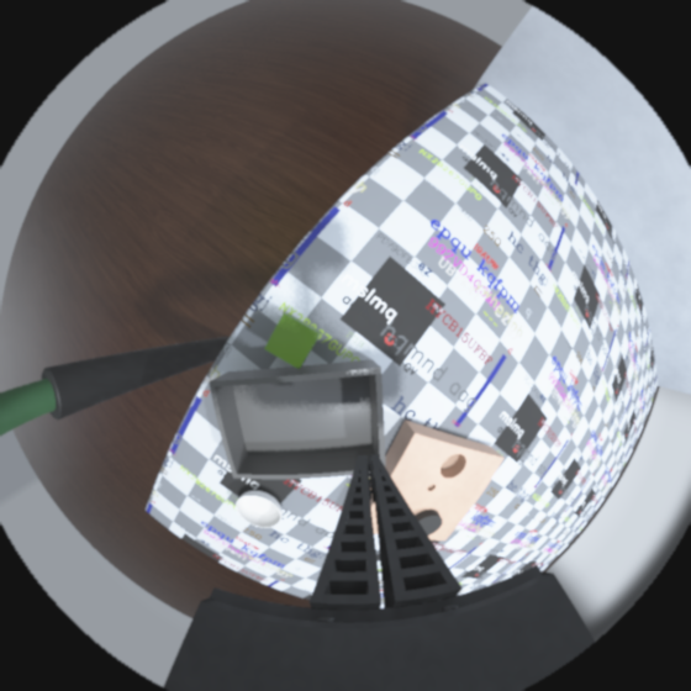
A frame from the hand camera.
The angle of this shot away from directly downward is 6 degrees.
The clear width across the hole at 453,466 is 0.028 meters.
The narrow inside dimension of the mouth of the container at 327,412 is 0.080 meters.
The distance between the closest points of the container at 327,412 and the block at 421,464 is 0.012 meters.
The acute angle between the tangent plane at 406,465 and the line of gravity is 89 degrees.
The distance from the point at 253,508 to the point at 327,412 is 0.153 meters.
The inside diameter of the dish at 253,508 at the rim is 0.048 meters.
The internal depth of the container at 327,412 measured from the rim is 0.034 meters.
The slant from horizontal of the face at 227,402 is 90 degrees.
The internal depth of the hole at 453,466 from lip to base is 0.016 meters.
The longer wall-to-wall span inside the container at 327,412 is 0.123 meters.
